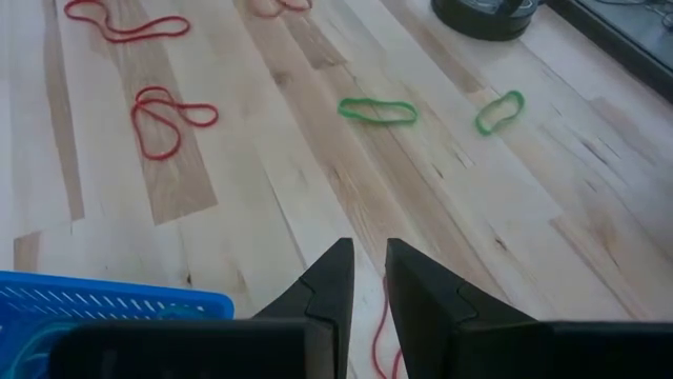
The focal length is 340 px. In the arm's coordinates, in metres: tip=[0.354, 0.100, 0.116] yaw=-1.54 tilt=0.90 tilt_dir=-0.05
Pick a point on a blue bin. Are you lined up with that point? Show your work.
Blue bin: at (43, 299)
Spot straight below the gripper: (333, 323)
Error right in the image ≈ -0.162 m
Error up in the image ≈ 0.004 m
Image right, in the arm's axes = (cos(yaw), sin(yaw)) = (cos(-1.54), sin(-1.54)) = (0.031, -1.000)
Image up, in the arm's axes = (-sin(yaw), cos(yaw)) = (1.000, 0.031)
Move = error right × image right + error up × image up = -0.162 × (0.031, -1.000) + 0.004 × (1.000, 0.031) = (-0.001, 0.162) m
New position = tip + move = (0.354, 0.100) + (-0.001, 0.162) = (0.353, 0.262) m
Length of the move = √((-0.001)² + 0.162²) = 0.162 m
Lined up (within 0.02 m)? 0.162 ≥ 0.02, so no
